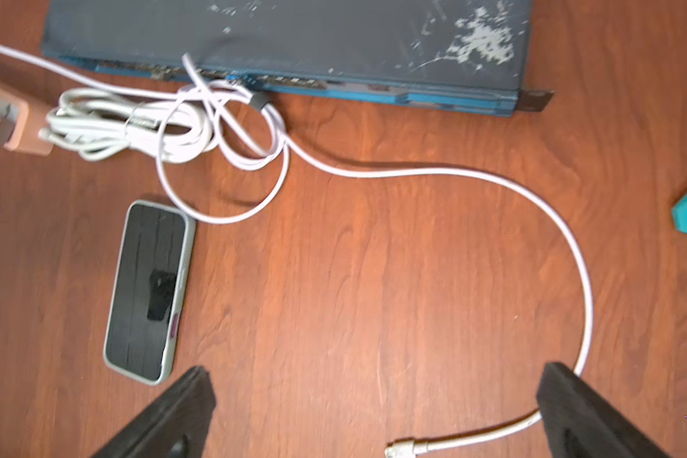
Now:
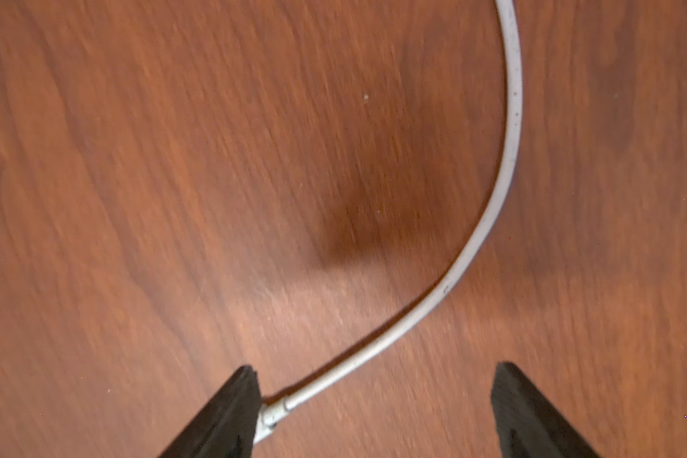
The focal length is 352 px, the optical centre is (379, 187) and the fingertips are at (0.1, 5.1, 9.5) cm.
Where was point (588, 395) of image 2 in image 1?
out of view
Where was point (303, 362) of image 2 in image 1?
[442, 427]
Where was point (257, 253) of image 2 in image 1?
[441, 362]
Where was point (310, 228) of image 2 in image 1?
[470, 361]
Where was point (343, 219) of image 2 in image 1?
[486, 364]
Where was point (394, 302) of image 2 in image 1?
[500, 417]
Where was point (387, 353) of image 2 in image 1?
[487, 444]
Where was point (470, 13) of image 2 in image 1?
[572, 302]
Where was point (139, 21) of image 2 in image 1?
[431, 247]
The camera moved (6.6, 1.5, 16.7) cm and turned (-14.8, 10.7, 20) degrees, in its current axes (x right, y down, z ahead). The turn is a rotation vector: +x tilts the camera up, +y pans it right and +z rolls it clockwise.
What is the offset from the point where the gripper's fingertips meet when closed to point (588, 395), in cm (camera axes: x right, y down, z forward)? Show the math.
In image 1: out of view, so can't triangulate
Depth ≈ 13.3 cm
Right of the camera ≈ 8.0 cm
Down from the camera ≈ 7.4 cm
From the fingertips = (right, down, depth) - fingertips = (8.0, 7.4, 13.3) - (0.1, 5.1, 9.5) = (7.9, 2.3, 3.8) cm
Between the fingers? no
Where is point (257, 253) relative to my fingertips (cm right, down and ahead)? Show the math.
In image 1: (441, 362)
Lens distortion: small
Without the rotation = (441, 362) rotated by (14.8, -10.7, -20) degrees = (409, 241)
Shift in x = 409 - 257 = 152 px
Pixels from centre = 409 - 379 = 30 px
Depth = (focal length × move right - pixels from centre × move ahead) / shift = (352 × 6.6 - 30 × 16.7) / 152 = (2323.2 - 501) / 152 = 1822.2 / 152 = 12.0 cm
Right of the camera ≈ -4.1 cm
Down from the camera ≈ 2.1 cm
From the fingertips = (right, down, depth) - fingertips = (-4.1, 2.1, 12.0) - (0.1, 5.1, 9.5) = (-4.2, -3.0, 2.5) cm
Between the fingers? no
